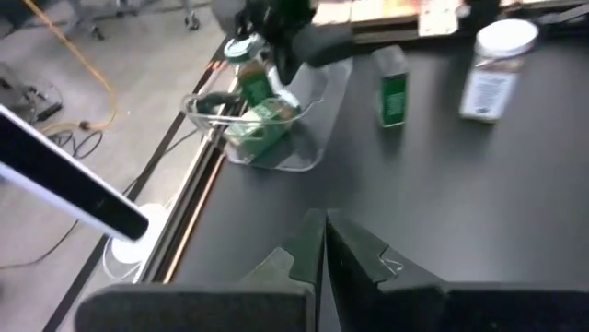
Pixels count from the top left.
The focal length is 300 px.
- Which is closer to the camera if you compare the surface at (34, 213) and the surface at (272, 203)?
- The surface at (272, 203).
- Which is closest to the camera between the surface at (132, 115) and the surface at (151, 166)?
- The surface at (151, 166).
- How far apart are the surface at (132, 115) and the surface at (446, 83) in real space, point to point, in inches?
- 85.5 inches.
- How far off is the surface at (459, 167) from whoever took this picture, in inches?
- 13.3 inches.
